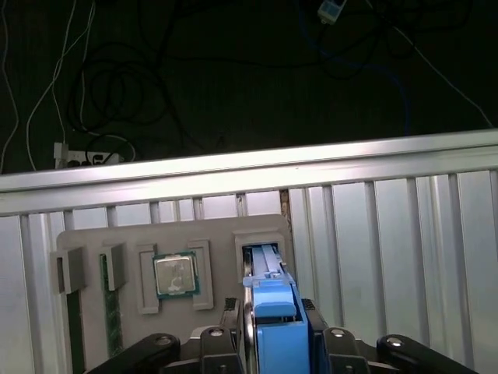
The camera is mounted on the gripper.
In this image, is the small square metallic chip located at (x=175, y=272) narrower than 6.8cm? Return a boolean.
true

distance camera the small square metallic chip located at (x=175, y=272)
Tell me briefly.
The z-distance from the camera to the small square metallic chip located at (x=175, y=272) is 26.1cm.

